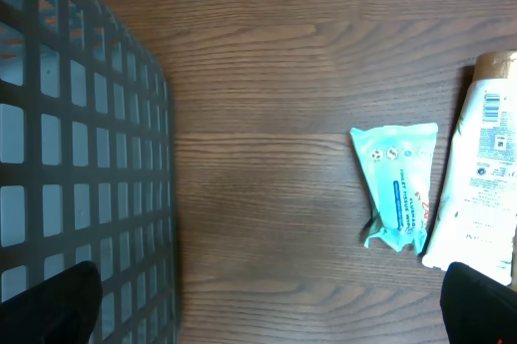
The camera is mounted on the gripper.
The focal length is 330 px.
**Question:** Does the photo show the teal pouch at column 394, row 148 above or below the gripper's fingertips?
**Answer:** above

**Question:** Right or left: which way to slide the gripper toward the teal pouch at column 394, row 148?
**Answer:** right

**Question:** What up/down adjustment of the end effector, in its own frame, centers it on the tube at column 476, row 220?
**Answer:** 10.6 centimetres down

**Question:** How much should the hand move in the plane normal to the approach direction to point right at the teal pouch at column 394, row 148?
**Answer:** 12.7 centimetres right, 5.2 centimetres down

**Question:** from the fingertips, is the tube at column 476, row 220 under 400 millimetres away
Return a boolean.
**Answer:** true

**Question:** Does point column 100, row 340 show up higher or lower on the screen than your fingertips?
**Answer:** lower

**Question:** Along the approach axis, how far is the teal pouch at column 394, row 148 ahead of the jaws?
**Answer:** 22.3 centimetres

